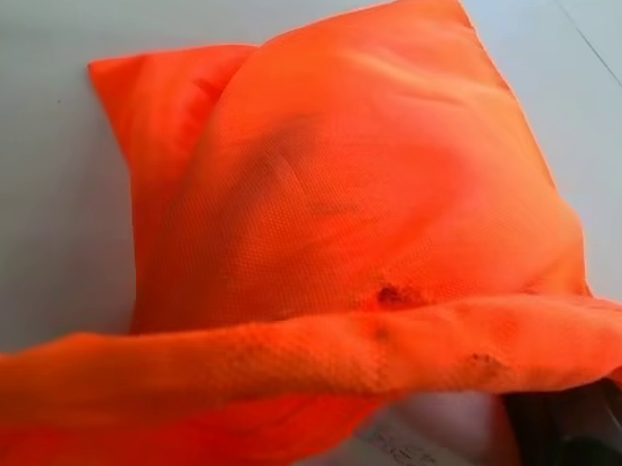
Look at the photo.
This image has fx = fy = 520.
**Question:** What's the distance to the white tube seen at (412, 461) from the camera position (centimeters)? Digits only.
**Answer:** 6.8

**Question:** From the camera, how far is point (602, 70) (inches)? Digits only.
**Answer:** 12.2

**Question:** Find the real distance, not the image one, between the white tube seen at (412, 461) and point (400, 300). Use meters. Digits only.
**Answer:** 0.022

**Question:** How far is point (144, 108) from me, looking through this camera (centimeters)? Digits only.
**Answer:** 15.3

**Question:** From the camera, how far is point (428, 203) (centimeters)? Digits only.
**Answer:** 8.0

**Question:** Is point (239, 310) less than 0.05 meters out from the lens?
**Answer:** No

